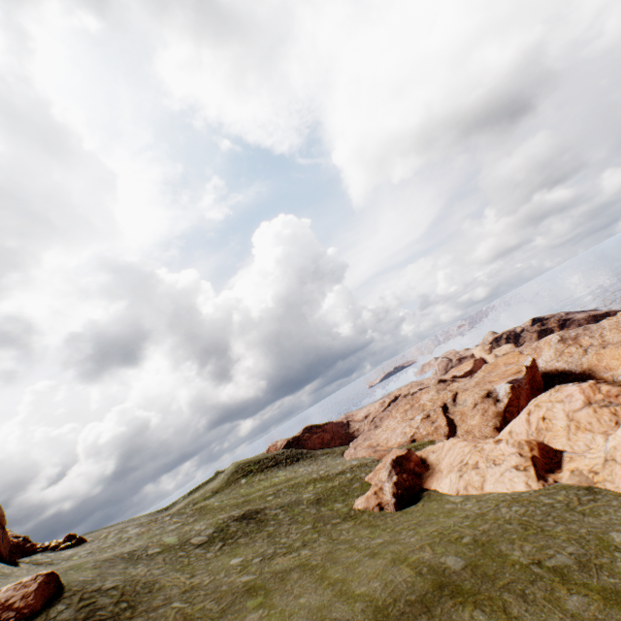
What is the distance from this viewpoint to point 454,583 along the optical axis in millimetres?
12703

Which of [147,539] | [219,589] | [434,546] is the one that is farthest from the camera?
[147,539]

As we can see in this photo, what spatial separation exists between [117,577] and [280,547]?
10311 mm

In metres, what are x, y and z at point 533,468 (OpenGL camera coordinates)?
(16.01, -11.34, -22.33)

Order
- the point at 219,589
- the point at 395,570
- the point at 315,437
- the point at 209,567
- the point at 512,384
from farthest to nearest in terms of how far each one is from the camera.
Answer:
the point at 315,437 > the point at 512,384 > the point at 209,567 > the point at 219,589 > the point at 395,570

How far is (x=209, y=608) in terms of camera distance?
15.7m

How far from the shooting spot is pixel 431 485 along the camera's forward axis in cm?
2989

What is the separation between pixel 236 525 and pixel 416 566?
19.0 metres

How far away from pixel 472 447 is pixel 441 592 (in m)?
20.0

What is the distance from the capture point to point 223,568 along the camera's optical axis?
20.1m

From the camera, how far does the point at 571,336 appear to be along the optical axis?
66.2m

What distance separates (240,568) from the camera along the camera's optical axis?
65.3 ft

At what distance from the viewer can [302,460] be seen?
2386 inches

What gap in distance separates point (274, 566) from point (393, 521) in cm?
921

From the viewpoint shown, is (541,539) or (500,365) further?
(500,365)

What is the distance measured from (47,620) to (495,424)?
45.7 m

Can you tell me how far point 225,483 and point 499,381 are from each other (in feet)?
168

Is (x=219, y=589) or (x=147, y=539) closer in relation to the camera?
(x=219, y=589)

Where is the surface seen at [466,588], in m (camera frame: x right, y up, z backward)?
(6.17, -11.02, -12.30)

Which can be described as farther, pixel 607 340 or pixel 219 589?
pixel 607 340

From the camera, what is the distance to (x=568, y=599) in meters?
10.8

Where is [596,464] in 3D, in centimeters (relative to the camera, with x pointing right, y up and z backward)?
(1822, -981, -1980)

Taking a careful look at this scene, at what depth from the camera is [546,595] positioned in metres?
11.2
